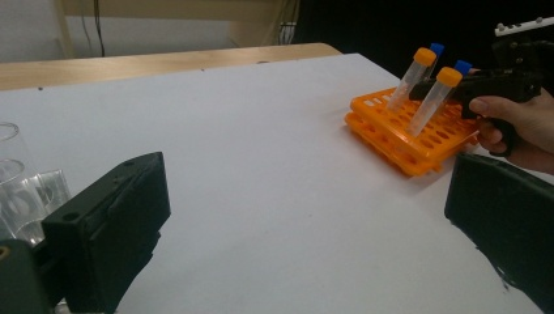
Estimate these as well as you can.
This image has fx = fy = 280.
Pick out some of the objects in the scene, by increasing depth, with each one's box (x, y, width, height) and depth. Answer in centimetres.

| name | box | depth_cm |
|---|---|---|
| test tube with blue cap | [406, 60, 66, 76] | 28.1 |
| test tube with blue cap | [387, 47, 49, 64] | 31.2 |
| orange test tube rack | [345, 88, 132, 89] | 35.7 |
| test tube with blue cap | [422, 43, 22, 37] | 37.1 |

